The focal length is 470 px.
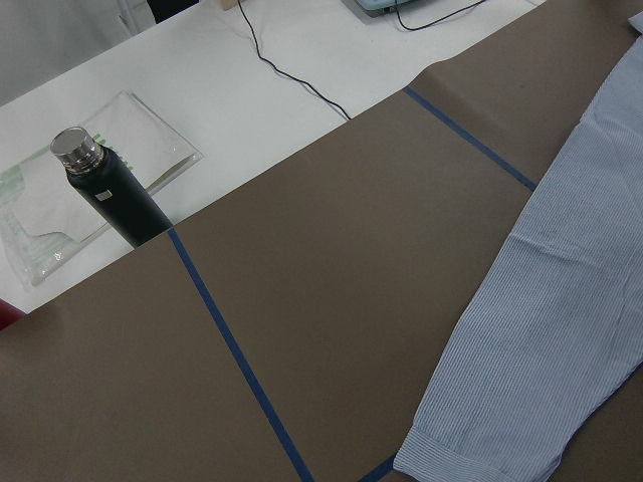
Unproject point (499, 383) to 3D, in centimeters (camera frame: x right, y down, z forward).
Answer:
(17.4, 13.7, 45.8)

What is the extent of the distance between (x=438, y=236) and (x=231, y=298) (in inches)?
10.20

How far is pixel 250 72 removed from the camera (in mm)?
954

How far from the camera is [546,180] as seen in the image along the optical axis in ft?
1.872

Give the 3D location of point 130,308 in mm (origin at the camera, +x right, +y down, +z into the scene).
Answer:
(-239, 81, 581)

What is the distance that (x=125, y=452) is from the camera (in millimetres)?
489

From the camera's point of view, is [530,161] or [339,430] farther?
[530,161]

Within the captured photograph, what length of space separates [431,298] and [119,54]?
3.104 ft

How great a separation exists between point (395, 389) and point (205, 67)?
799mm

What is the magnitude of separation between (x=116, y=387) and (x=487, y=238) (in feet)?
1.505

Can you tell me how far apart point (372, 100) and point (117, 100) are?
1.751ft

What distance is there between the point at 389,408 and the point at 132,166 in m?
0.650

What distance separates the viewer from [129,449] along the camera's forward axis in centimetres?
49.0

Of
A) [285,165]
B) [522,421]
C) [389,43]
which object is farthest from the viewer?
[389,43]

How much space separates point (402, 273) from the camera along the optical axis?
54.0cm

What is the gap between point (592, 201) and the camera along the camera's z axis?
0.544m

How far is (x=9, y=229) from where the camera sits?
825 millimetres

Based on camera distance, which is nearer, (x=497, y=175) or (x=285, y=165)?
(x=497, y=175)

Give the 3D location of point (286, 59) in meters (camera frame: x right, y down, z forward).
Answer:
(-0.072, -0.377, 0.956)

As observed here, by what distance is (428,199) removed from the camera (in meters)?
0.588

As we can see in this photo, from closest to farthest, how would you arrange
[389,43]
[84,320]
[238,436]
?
[238,436] < [84,320] < [389,43]

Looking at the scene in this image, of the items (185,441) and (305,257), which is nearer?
(185,441)

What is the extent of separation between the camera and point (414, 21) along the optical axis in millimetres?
951
